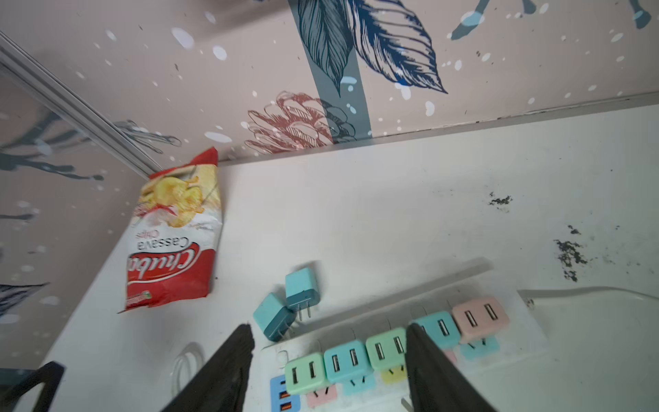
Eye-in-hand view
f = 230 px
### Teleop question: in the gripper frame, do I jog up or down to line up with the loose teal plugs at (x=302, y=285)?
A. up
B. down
B

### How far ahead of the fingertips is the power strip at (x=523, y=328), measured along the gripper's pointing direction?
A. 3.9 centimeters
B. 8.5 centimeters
B

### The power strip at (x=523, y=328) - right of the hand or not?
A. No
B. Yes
B

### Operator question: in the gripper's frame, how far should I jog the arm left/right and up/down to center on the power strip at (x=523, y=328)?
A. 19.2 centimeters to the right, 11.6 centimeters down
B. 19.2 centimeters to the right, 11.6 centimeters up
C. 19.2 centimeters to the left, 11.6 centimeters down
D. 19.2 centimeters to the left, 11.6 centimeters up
A

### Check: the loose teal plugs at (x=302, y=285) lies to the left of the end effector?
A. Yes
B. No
A

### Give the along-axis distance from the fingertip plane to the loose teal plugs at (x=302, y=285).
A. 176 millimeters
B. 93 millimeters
A

